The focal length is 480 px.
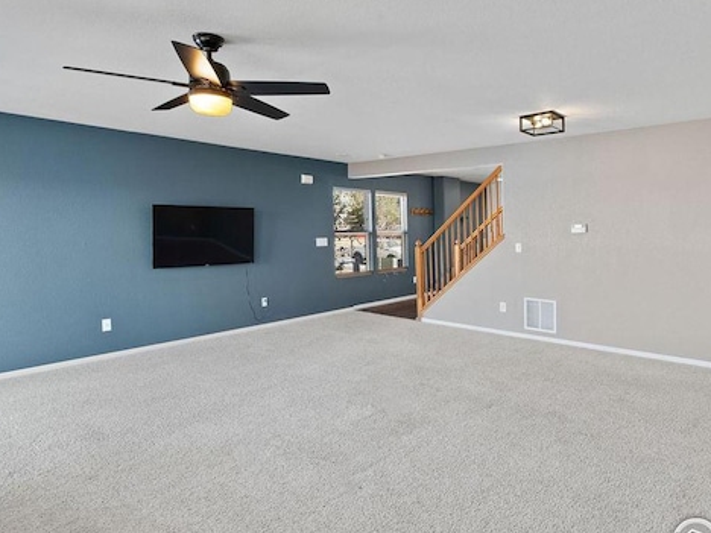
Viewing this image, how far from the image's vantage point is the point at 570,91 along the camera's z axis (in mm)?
3583

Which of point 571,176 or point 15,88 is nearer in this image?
point 15,88

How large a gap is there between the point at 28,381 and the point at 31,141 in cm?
220

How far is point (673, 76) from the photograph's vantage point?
3194mm

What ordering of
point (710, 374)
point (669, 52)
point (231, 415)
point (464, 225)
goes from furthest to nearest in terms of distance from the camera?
point (464, 225), point (710, 374), point (231, 415), point (669, 52)

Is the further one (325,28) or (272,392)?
(272,392)

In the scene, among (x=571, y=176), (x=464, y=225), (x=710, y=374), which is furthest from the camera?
(x=464, y=225)

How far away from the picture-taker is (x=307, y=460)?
2.72 m

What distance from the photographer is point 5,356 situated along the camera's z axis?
4467 mm

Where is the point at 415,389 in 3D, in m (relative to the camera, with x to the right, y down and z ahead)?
(0.49, 1.01, 3.88)

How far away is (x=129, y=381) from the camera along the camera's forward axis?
4281 millimetres

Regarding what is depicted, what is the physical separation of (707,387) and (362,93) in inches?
143

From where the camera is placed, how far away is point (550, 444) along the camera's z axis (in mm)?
2833

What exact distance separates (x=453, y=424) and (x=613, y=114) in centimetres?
311

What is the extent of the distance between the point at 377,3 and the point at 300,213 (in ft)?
15.6

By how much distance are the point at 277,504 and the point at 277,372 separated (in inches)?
85.9

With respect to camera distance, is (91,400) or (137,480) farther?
(91,400)

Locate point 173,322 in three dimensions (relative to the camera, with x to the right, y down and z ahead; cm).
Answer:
(-210, 66, 561)

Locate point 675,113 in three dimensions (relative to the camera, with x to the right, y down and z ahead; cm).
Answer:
(282, -135, 412)

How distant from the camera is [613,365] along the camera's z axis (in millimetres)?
4446

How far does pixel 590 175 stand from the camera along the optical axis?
16.6 feet

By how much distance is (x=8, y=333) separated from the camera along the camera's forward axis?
4.47m

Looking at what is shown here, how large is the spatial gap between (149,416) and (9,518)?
3.98 feet
